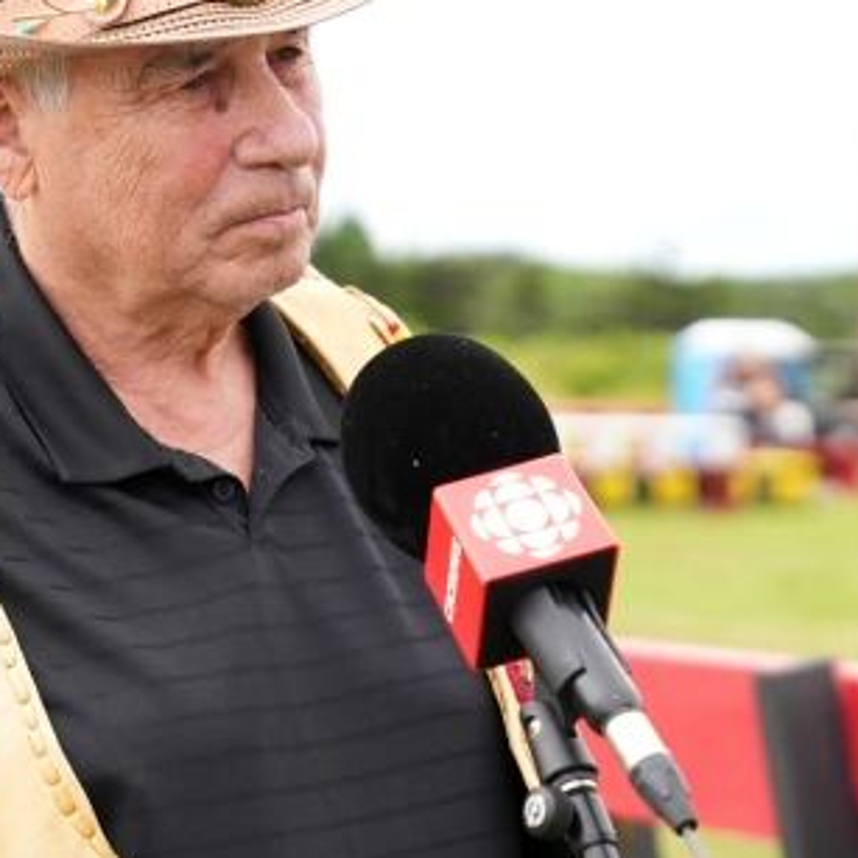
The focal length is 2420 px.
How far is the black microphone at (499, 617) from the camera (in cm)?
172.9
